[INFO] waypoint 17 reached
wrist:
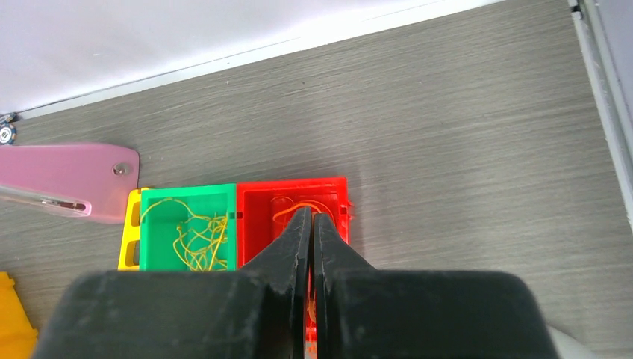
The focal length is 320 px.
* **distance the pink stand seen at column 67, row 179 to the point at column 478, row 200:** 48.3 centimeters
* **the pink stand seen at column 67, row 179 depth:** 38.0 centimeters
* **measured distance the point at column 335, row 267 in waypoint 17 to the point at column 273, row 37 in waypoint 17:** 42.6 centimeters
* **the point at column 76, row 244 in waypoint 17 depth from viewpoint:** 48.2 centimeters
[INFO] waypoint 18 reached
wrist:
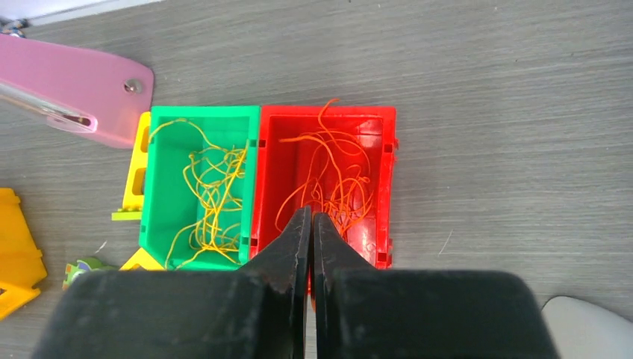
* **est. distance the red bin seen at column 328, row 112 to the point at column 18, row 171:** 49.9 centimeters
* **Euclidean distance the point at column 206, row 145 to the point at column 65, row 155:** 24.6 centimeters
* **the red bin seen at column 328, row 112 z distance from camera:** 27.9 centimeters
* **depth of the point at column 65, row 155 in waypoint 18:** 45.5 centimeters
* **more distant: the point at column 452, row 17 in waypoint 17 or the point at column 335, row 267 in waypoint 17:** The point at column 452, row 17 in waypoint 17
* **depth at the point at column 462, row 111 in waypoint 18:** 32.4 centimeters
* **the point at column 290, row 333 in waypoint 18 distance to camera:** 5.8 centimeters
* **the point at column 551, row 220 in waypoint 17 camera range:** 35.2 centimeters
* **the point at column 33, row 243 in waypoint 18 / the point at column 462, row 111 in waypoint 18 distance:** 59.0 centimeters
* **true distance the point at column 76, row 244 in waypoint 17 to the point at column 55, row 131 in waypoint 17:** 19.0 centimeters
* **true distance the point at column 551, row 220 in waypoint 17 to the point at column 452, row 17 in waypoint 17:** 26.8 centimeters
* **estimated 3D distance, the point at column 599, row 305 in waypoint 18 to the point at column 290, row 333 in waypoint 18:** 35.5 centimeters
